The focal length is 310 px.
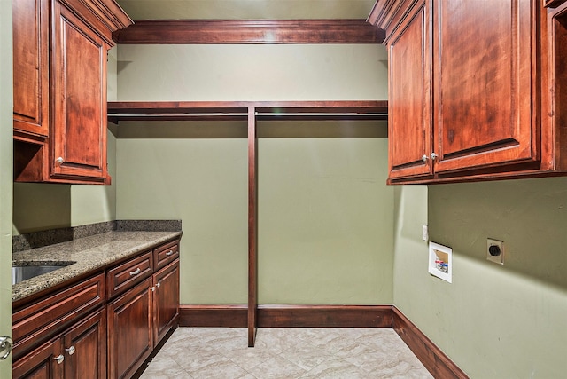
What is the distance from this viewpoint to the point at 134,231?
2982 millimetres

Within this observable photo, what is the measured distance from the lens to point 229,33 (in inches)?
118

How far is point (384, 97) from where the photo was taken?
305 centimetres

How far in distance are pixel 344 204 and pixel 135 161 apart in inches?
83.8

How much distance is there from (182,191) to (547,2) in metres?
2.86

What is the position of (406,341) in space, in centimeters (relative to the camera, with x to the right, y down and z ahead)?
(106, 131, 265)

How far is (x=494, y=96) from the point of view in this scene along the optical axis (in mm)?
1137

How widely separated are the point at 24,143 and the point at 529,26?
2.25 m

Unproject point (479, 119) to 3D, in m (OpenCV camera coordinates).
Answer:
(0.78, -0.28, 1.22)

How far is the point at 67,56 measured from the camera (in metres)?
1.76

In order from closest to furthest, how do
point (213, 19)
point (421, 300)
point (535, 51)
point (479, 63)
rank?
1. point (535, 51)
2. point (479, 63)
3. point (421, 300)
4. point (213, 19)

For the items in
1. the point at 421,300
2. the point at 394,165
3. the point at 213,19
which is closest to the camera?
the point at 394,165

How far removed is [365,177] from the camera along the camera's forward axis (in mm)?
3068

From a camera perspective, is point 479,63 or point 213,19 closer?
point 479,63

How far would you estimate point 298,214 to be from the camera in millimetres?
3064

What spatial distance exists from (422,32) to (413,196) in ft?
4.47

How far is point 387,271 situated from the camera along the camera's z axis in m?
3.04

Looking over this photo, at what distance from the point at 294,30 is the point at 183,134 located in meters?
1.49

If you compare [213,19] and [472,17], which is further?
[213,19]

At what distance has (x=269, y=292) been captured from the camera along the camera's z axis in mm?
3049

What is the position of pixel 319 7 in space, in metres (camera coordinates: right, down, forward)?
(0.32, -1.64, 2.76)

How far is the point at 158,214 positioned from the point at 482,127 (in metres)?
2.79

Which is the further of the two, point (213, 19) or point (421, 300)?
point (213, 19)
